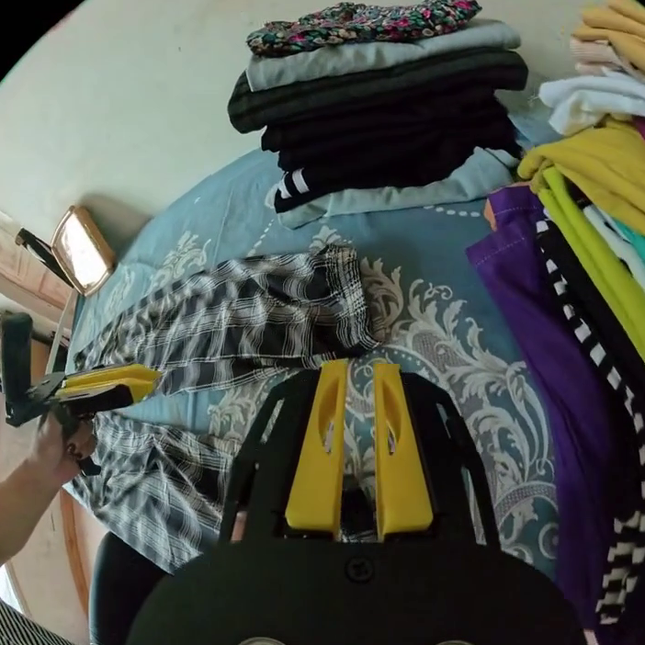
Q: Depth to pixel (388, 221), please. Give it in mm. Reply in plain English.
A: Pixel (388, 221) sits about 307mm away.
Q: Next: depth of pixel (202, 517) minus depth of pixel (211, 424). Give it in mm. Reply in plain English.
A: Depth difference is -66mm.
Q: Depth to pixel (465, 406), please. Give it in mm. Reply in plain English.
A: Around 177mm.
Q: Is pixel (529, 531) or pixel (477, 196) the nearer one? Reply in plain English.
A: pixel (529, 531)
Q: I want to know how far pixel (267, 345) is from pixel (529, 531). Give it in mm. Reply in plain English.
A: Just about 304mm.
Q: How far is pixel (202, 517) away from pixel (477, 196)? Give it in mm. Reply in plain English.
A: Estimated: 494mm.
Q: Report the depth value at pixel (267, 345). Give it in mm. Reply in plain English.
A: Depth: 285mm.
